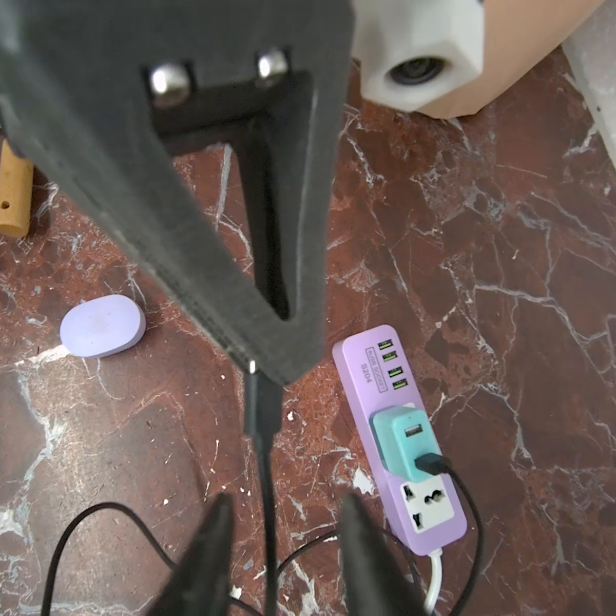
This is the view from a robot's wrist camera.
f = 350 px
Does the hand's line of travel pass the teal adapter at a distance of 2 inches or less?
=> no
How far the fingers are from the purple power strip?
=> about 7.5 inches
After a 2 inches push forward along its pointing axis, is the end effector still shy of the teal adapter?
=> yes
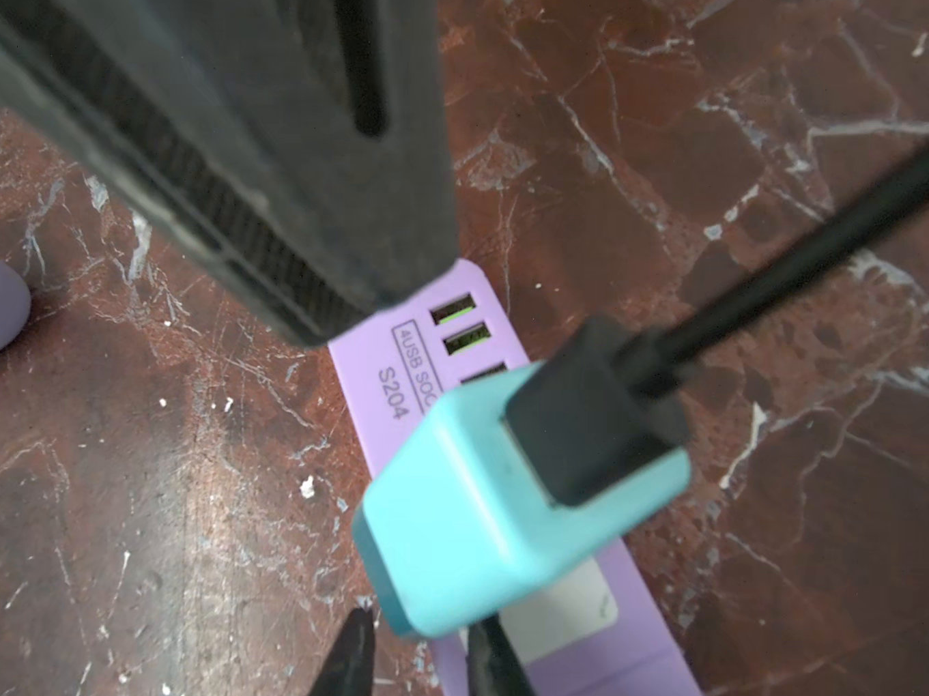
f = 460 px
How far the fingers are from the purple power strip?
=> about 1.6 inches
